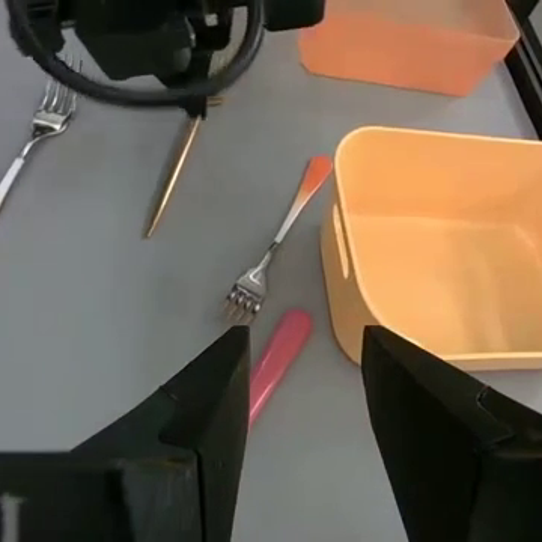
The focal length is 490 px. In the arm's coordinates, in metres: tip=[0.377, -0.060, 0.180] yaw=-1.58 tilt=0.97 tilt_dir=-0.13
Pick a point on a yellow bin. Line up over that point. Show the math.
Yellow bin: at (493, 250)
Going straight down, the gripper lands at: (235, 499)
Gap right in the picture ≈ 0.186 m
Gap up in the picture ≈ 0.178 m
Picture right, in the arm's axes = (cos(yaw), sin(yaw)) = (cos(-1.58), sin(-1.58)) = (-0.009, -1.000)
Picture up, in the arm's axes = (-sin(yaw), cos(yaw)) = (1.000, -0.009)
Move = gap right × picture right + gap up × picture up = 0.186 × (-0.009, -1.000) + 0.178 × (1.000, -0.009) = (0.176, -0.188) m
New position = tip + move = (0.377, -0.060) + (0.176, -0.188) = (0.553, -0.248) m
Length of the move = √(0.176² + (-0.188)²) = 0.258 m
Lined up before the move (within 0.02 m)? 0.258 ≥ 0.02, so no
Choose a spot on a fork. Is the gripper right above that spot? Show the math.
Fork: at (249, 291)
Going straight down, the gripper lands at: (235, 499)
Gap right in the picture ≈ 0.002 m
Gap up in the picture ≈ 0.121 m
Picture right, in the arm's axes = (cos(yaw), sin(yaw)) = (cos(-1.58), sin(-1.58)) = (-0.009, -1.000)
Picture up, in the arm's axes = (-sin(yaw), cos(yaw)) = (1.000, -0.009)
Move = gap right × picture right + gap up × picture up = 0.002 × (-0.009, -1.000) + 0.121 × (1.000, -0.009) = (0.121, -0.003) m
New position = tip + move = (0.377, -0.060) + (0.121, -0.003) = (0.498, -0.063) m
Length of the move = √(0.121² + (-0.003)²) = 0.121 m
Lined up (within 0.02 m)? 0.121 ≥ 0.02, so no
